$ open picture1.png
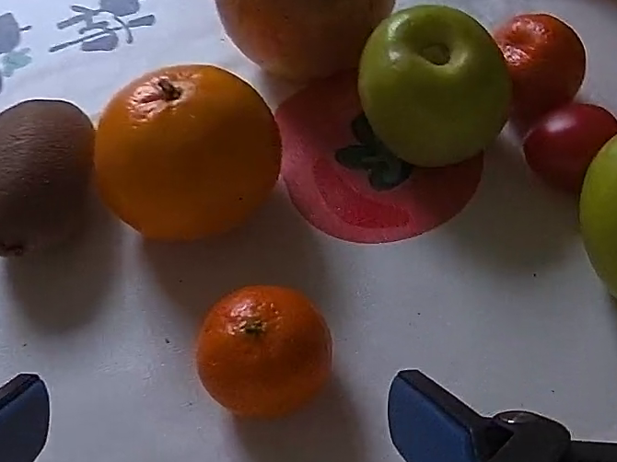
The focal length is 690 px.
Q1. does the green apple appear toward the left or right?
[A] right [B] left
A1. A

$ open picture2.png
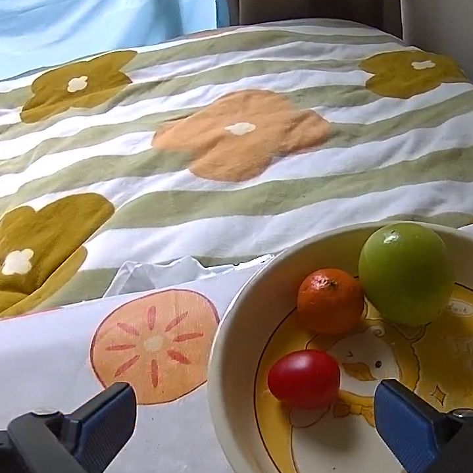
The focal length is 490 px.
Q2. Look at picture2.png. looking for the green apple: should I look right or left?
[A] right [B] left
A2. A

